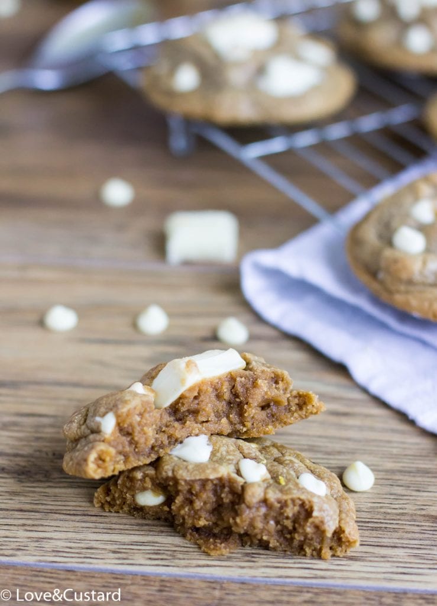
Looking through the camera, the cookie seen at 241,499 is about 12.5in away.
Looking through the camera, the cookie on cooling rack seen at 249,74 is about 18.8in away.
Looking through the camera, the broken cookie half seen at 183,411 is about 12.9in away.
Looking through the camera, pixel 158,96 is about 19.0in away.
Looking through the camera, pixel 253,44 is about 19.1in away.
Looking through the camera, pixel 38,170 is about 20.1in away.
